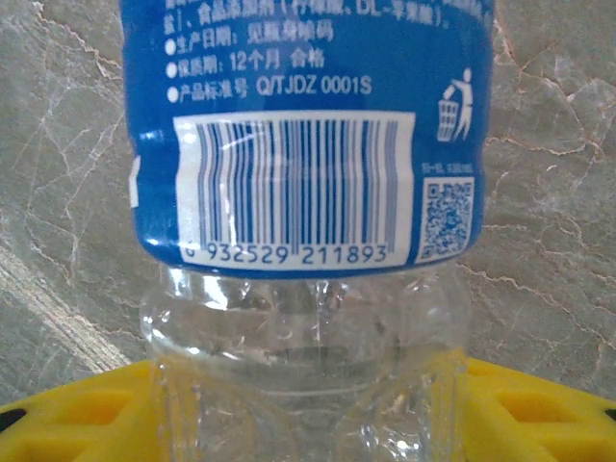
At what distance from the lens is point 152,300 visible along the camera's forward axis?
10.7 cm

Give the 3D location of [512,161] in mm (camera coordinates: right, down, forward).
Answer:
(59, -20, 110)

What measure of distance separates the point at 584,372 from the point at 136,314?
0.143 metres

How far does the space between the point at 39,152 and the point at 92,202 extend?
0.019m

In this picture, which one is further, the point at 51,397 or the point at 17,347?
the point at 17,347

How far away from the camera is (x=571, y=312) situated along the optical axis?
0.385ft

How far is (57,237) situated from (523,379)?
0.123 metres

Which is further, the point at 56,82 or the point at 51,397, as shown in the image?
the point at 56,82

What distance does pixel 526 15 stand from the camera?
104mm

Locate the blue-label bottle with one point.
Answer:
(306,144)

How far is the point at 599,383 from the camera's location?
0.398 ft

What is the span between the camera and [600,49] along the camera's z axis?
10.6 centimetres

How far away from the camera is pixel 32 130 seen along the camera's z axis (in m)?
0.103

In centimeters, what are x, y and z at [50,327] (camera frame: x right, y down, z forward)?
(-7.8, 3.0, 11.1)

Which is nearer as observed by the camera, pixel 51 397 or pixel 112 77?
pixel 51 397

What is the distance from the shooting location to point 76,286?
11.0cm

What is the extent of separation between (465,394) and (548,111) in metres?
0.084

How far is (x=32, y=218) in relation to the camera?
10.6 centimetres
